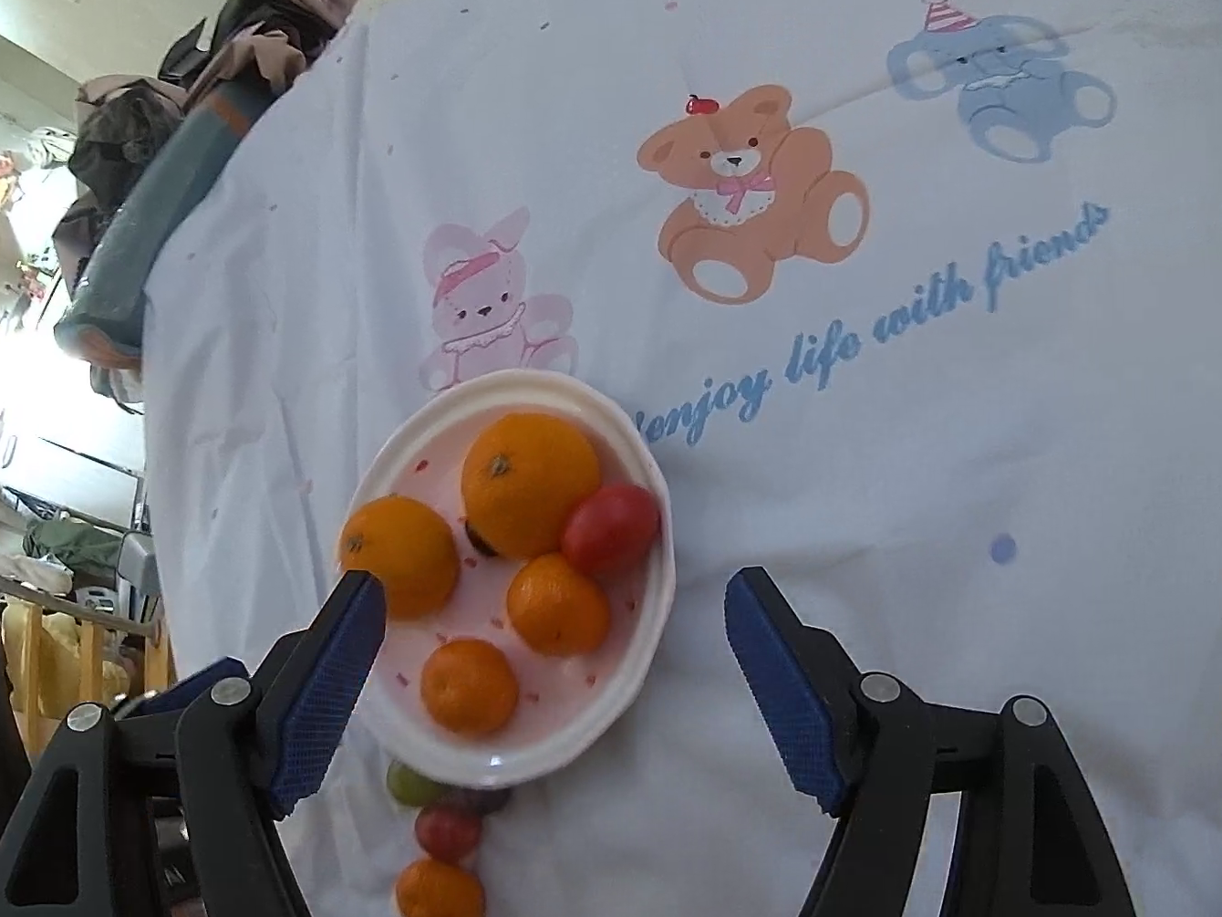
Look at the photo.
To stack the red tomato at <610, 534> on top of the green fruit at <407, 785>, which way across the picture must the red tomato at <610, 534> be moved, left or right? left
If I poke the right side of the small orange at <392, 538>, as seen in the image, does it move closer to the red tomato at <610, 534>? no
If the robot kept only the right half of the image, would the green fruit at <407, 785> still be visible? no
